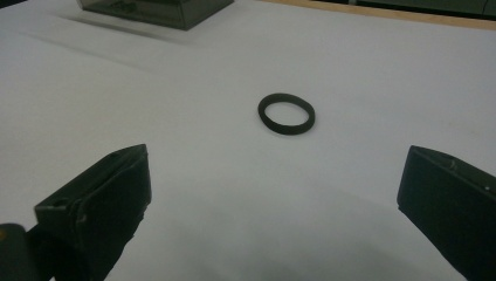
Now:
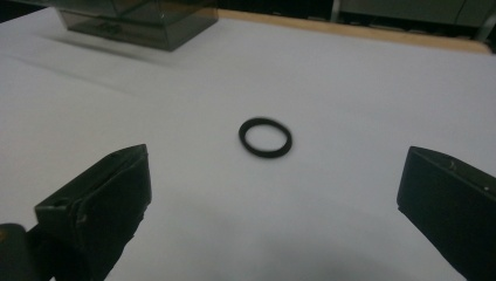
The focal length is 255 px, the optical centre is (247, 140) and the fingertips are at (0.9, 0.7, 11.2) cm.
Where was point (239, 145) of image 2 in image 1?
[257, 121]
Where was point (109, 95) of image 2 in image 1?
[124, 71]
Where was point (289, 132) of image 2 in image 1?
[312, 110]
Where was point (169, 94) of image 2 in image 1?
[185, 71]
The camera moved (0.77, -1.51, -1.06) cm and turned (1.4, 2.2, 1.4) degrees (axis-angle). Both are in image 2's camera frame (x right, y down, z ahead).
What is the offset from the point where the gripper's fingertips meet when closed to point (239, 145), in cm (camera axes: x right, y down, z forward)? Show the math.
Match in image 1: (257, 121)
Lens distortion: small
Corrected for the turn = (257, 121) rotated by (-1.4, -2.2, -1.4) degrees = (247, 127)
Shift in y = 127 - 145 = -18 px
Pixels from centre = 127 - 140 = -13 px
Depth = (focal length × move down - pixels from centre × move ahead) / shift = (255 × (-1.51) - (-13) × (-1.06)) / (-18) = (-385.05 - 13.78) / (-18) = -398.83 / (-18) = 22.2 cm
Right of the camera = (x - centre x) × depth / focal length = (239 - 247) × 22.2 / 255 = -0.7 cm
Down from the camera = (y - centre y) × depth / focal length = (145 - 140) × 22.2 / 255 = 0.4 cm
From the fingertips = (right, down, depth) - fingertips = (-0.7, 0.4, 22.2) - (0.9, 0.7, 11.2) = (-1.6, -0.3, 11.0) cm
If I closed now, would that point be between the fingertips? no
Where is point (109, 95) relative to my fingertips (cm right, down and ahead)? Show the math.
Match in image 1: (124, 71)
Lens distortion: small
Corrected for the turn = (124, 71) rotated by (-1.4, -2.2, -1.4) degrees = (111, 80)
Shift in y = 80 - 95 = -15 px
Pixels from centre = 80 - 140 = -60 px
Depth = (focal length × move down - pixels from centre × move ahead) / shift = (255 × (-1.51) - (-60) × (-1.06)) / (-15) = (-385.05 - 63.6) / (-15) = -448.65 / (-15) = 29.9 cm
Right of the camera = (x - centre x) × depth / focal length = (109 - 247) × 29.9 / 255 = -16.2 cm
Down from the camera = (y - centre y) × depth / focal length = (95 - 140) × 29.9 / 255 = -5.3 cm
From the fingertips = (right, down, depth) - fingertips = (-16.2, -5.3, 29.9) - (0.9, 0.7, 11.2) = (-17.1, -6.0, 18.7) cm
If I closed now, would that point be between the fingertips? no
